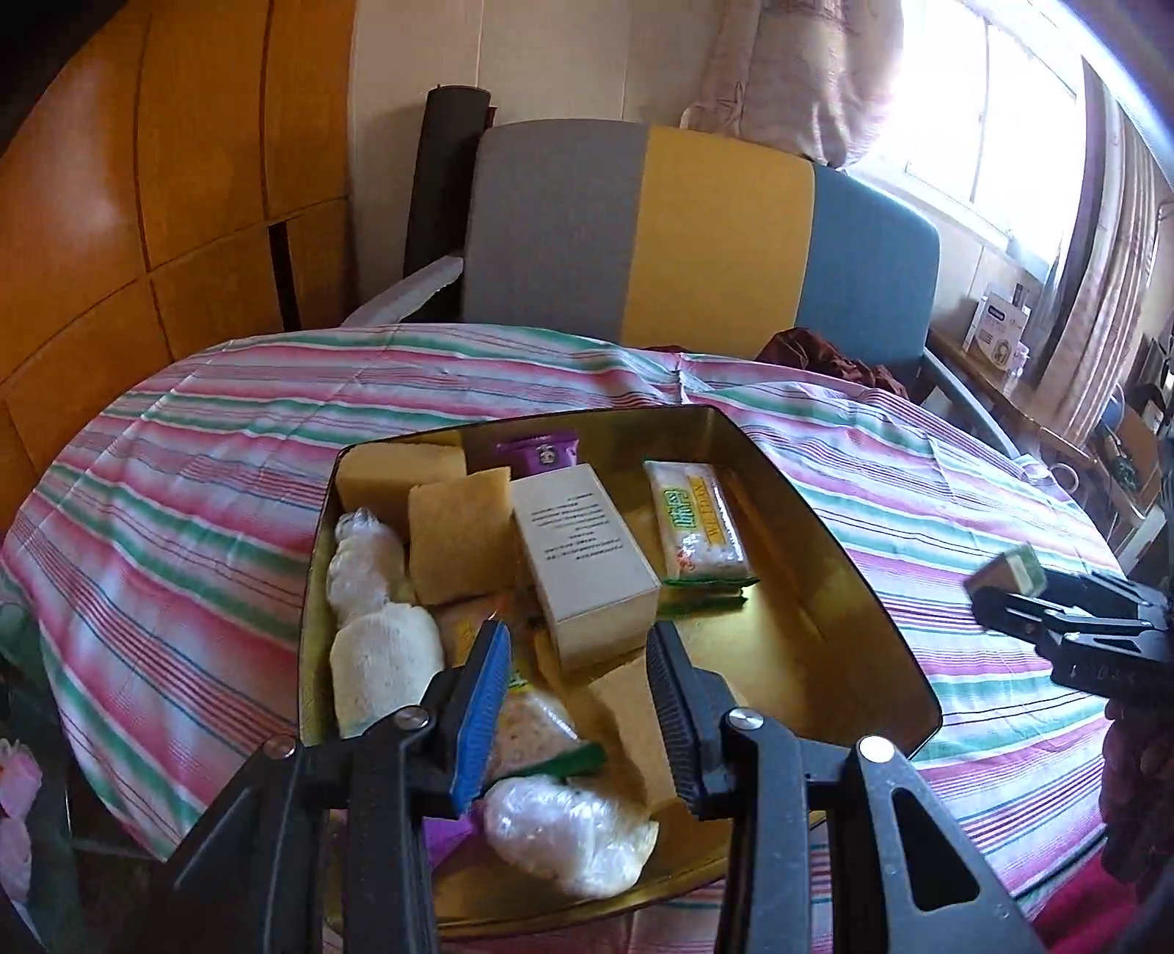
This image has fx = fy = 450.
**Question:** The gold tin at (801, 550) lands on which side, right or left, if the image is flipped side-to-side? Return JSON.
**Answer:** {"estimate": "left"}

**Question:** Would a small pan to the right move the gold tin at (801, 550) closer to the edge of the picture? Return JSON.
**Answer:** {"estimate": "no"}

